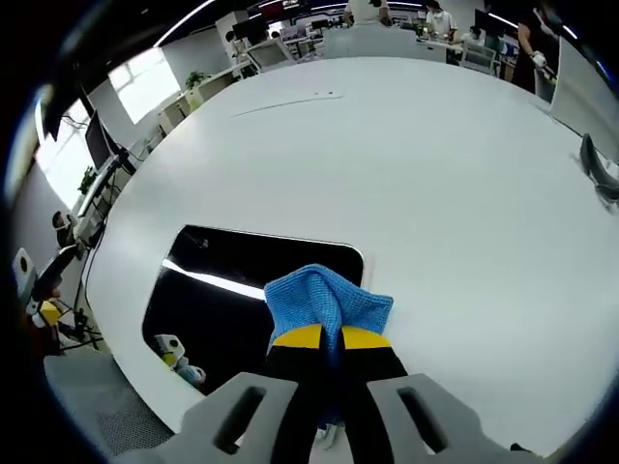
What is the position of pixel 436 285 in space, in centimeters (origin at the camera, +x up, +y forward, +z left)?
(-3.7, 13.0, -8.6)

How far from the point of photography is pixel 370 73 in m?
0.427

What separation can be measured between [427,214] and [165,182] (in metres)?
0.456

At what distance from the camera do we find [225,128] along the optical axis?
0.381 m

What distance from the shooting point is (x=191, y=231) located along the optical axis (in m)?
0.211

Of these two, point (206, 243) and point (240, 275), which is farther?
point (206, 243)

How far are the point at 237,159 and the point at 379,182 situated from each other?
0.216m

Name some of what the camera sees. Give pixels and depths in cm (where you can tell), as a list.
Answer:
- blue cloth (324, 295): 10.3 cm
- dark mirror (232, 279)
- white worktop (415, 164): 19.9 cm

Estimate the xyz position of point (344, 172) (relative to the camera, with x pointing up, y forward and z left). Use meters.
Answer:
(0.068, 0.210, -0.026)

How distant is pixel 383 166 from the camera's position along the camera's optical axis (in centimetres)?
20.5

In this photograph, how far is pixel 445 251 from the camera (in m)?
0.142

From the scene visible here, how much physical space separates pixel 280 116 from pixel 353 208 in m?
0.278

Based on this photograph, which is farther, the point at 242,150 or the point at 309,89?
the point at 309,89

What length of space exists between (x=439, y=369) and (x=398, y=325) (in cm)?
4.7

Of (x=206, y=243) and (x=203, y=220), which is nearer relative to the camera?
(x=206, y=243)

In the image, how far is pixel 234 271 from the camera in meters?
0.168

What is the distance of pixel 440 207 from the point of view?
0.164 metres

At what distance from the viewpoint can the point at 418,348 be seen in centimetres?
11.1
